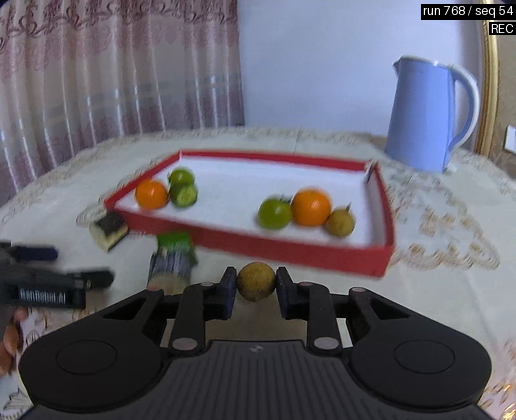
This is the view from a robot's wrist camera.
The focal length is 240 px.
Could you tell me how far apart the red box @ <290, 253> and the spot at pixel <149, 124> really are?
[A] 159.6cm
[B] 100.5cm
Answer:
B
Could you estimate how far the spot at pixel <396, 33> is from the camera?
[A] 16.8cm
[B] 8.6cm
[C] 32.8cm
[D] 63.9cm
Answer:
D
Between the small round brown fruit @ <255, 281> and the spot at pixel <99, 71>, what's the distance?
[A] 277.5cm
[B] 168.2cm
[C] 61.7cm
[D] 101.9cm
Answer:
D
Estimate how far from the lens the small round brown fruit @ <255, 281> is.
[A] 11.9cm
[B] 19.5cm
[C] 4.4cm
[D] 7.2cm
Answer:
A
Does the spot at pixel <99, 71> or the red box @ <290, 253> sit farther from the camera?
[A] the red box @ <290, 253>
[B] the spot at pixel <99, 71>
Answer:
B
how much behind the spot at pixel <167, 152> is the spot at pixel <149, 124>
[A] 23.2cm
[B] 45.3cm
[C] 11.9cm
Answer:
B
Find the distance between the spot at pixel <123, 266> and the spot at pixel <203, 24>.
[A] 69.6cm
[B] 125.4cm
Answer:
B
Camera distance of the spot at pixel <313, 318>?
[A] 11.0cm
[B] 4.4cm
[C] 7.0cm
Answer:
C
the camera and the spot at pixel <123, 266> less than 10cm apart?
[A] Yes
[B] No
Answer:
B
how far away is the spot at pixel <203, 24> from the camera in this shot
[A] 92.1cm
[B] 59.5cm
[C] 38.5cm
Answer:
A
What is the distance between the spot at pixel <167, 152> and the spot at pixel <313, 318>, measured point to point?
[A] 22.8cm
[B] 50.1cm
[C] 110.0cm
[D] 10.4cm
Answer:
B
